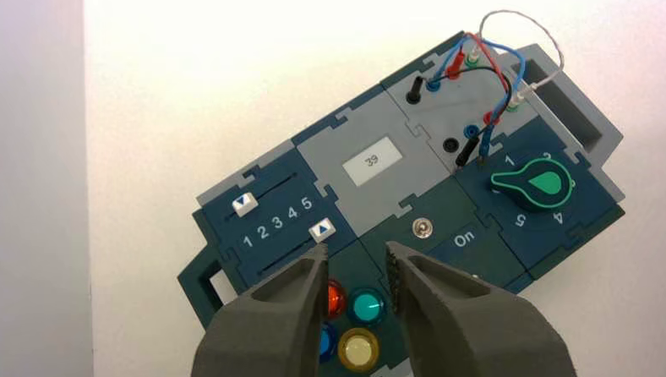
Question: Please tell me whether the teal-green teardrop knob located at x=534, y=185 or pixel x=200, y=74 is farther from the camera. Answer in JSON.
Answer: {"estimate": "pixel x=200, y=74"}

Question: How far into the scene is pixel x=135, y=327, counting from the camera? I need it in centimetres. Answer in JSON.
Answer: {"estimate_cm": 39}

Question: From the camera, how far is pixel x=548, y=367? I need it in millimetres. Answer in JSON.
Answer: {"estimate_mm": 68}

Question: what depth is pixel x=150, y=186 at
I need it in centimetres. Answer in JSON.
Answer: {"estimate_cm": 42}

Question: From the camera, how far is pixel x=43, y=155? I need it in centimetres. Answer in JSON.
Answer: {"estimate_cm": 39}

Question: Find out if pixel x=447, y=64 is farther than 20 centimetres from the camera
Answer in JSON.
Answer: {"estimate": true}

